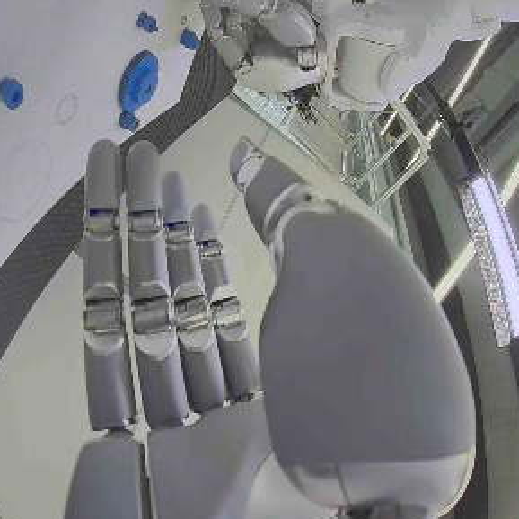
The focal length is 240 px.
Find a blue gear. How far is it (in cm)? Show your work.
Location: (144, 78)
Edges: (134, 111), (140, 52)
Size in the image = √((140 - 134)² + (111 - 52)²) = 59 px
Actual size ≈ 5.6 cm
Depth = focal length × actual size / size in the image = 240 × 5.6 / 59 = 22.8 cm
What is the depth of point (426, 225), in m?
2.524
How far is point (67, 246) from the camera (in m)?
0.273
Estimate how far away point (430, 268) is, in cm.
233.2
